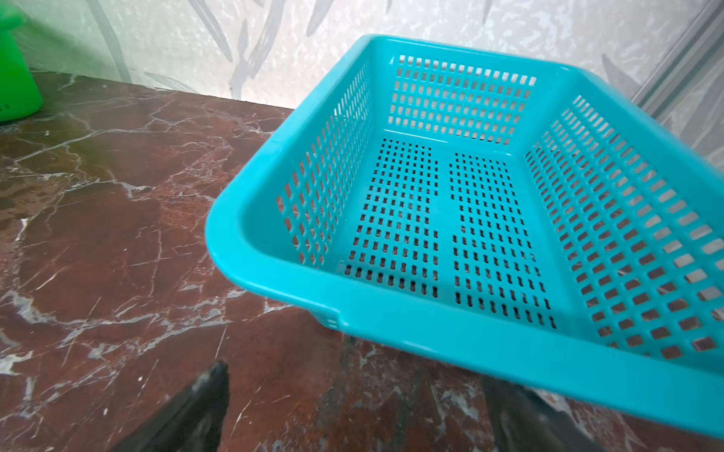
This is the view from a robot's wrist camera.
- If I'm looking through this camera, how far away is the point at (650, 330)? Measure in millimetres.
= 147
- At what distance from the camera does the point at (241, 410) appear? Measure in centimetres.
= 14.8
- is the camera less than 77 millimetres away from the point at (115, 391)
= No
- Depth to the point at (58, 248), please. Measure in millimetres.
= 209
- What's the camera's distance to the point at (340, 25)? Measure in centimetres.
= 35.9
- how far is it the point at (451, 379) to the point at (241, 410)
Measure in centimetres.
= 13.0
